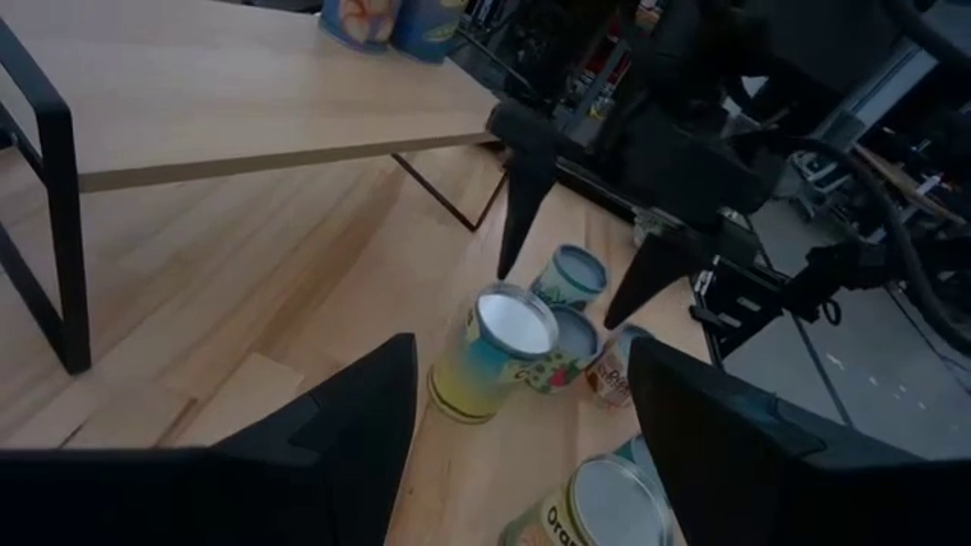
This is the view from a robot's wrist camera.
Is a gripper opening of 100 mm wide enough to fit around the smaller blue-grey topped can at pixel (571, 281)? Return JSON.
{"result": true}

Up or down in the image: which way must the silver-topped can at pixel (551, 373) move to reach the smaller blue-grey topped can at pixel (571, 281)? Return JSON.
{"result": "up"}

